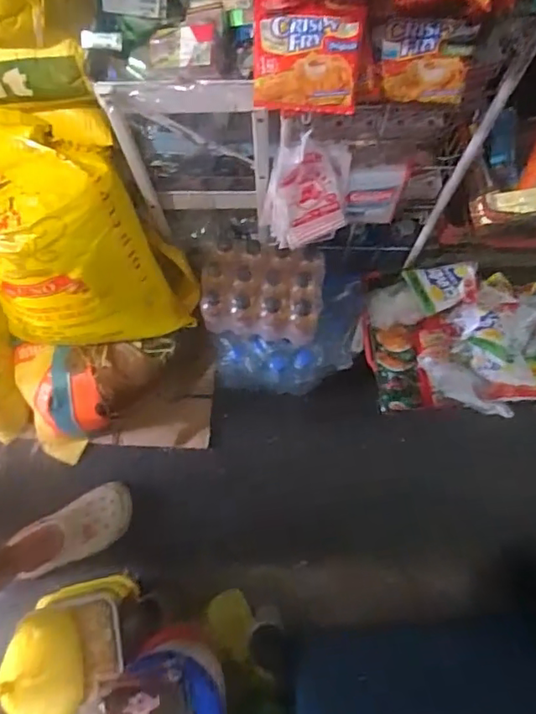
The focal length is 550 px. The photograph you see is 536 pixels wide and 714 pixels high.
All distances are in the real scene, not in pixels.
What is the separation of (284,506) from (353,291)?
1.865 feet

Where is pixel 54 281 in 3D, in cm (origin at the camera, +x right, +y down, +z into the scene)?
(-37.4, -13.7, 93.5)

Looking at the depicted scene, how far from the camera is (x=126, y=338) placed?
3.761 feet

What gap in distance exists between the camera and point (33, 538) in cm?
119.3

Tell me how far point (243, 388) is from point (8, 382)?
1.879 ft

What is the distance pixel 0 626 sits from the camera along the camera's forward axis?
1.353 m

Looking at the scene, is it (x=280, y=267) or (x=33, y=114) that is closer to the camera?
(x=33, y=114)

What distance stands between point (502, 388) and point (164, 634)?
78.7 cm

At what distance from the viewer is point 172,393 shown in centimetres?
137.7

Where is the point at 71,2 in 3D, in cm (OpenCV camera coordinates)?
(-29.3, -52.9, 73.1)

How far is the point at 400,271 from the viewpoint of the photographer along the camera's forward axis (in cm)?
127.1

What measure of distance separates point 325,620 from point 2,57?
126.3cm

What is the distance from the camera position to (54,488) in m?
1.451

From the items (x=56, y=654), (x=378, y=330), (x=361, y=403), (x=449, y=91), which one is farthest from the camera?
(x=361, y=403)

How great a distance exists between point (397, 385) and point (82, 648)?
2.566ft

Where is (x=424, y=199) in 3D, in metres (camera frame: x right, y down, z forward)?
(0.300, -0.310, 1.045)

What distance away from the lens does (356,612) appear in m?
1.319

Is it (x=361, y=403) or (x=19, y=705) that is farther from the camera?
(x=361, y=403)

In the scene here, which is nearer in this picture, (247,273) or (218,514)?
(247,273)

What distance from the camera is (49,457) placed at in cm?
144.0

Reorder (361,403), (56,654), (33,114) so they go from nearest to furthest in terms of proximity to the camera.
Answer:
(33,114) < (56,654) < (361,403)

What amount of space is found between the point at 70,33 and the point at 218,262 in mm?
514

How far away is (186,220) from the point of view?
3.865ft
